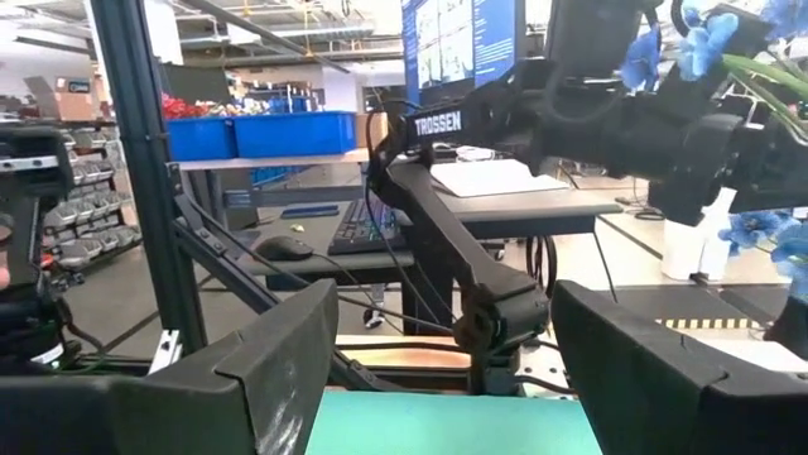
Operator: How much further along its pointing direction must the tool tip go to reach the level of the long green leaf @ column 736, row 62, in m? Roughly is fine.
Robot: 0.14 meters
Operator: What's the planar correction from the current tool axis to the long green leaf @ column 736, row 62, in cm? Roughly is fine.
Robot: 17 centimeters to the right, 6 centimeters up
